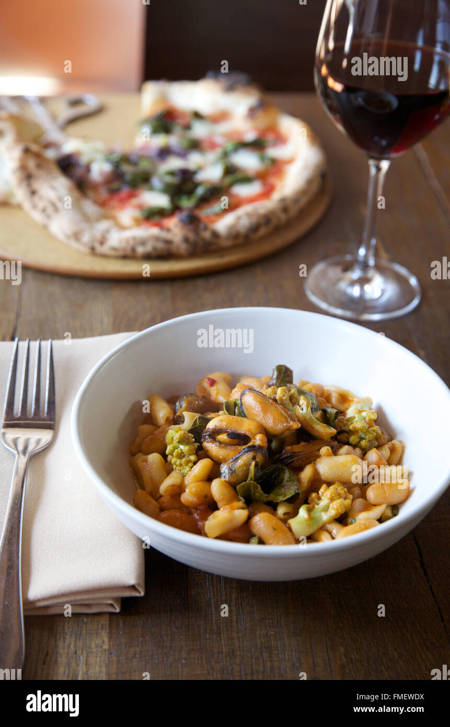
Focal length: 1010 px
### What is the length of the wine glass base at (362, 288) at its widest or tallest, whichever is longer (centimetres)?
8.7cm

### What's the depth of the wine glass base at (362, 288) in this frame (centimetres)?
76.9cm

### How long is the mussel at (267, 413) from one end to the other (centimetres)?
3.3cm

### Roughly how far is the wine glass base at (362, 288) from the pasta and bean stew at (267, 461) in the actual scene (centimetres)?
29.4cm

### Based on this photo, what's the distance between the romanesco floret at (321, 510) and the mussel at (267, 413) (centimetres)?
5.9cm

